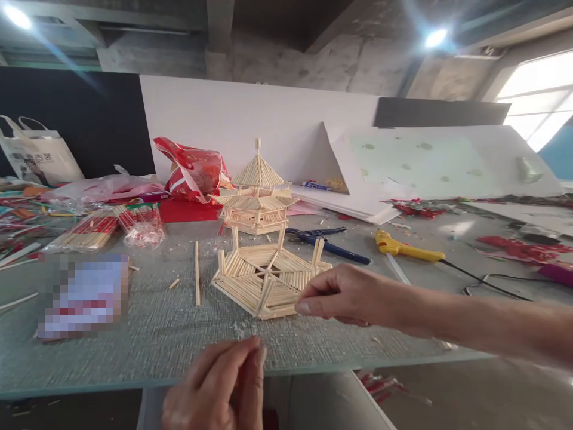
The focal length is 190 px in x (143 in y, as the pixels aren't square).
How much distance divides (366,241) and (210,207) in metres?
0.472

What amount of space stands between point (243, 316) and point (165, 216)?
0.433 m

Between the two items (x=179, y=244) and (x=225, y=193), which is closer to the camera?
(x=179, y=244)

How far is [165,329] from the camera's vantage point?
211 mm

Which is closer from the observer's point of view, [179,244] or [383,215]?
[179,244]

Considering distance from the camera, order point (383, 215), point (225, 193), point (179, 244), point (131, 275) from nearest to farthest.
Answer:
point (131, 275)
point (179, 244)
point (225, 193)
point (383, 215)

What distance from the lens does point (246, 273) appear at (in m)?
0.326

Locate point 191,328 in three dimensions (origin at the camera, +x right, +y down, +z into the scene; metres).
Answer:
(-0.121, 0.193, 0.220)

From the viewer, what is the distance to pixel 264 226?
0.467 meters

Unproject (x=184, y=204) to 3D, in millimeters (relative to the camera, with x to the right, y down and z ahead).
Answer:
(-361, -49, 603)

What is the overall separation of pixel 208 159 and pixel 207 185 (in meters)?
0.151

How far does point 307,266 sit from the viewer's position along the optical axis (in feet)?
1.234

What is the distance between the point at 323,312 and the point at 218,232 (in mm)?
356

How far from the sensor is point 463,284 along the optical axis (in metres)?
0.429

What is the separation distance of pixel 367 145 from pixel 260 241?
92.7 cm

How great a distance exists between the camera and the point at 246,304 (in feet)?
0.868

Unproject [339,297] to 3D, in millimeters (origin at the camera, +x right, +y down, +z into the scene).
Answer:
(44, 97, 184)

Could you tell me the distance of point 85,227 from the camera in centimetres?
34.9

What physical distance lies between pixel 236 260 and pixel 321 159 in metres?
0.911

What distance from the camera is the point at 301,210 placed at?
70.1 cm

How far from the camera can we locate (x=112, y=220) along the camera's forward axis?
39.9cm

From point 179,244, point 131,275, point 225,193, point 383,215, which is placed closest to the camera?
point 131,275
